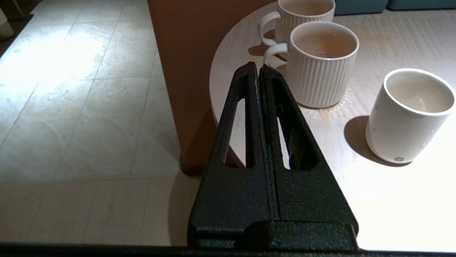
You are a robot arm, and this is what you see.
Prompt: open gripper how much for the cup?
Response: 7.4 cm

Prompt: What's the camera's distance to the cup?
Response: 32.7 cm

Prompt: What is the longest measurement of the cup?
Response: 11.8 cm

